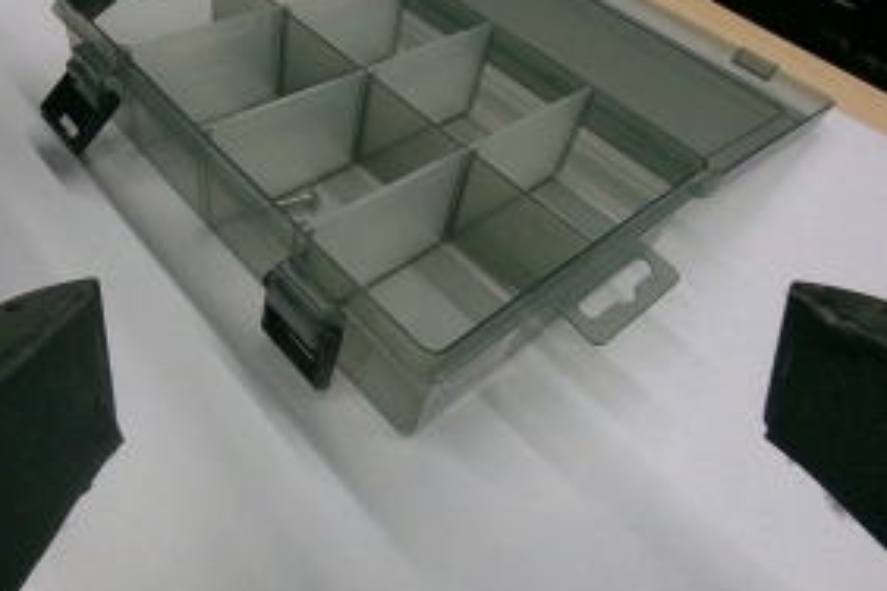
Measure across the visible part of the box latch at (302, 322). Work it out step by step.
Physical size: about 2.8 cm
Edges: (264, 279), (335, 359)
Apparent size = sqrt((335 - 264)^2 + (359 - 279)^2) = 107 px
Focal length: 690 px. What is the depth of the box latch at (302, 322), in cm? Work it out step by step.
Depth = focal length * physical size / apparent size = 690 * 2.8 / 107 = 18.1 cm
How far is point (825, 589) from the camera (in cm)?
17.2
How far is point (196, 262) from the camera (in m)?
0.217
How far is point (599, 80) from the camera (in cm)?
32.3
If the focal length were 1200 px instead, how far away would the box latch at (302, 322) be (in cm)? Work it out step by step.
Depth = focal length * physical size / apparent size = 1200 * 2.8 / 107 = 31.4 cm
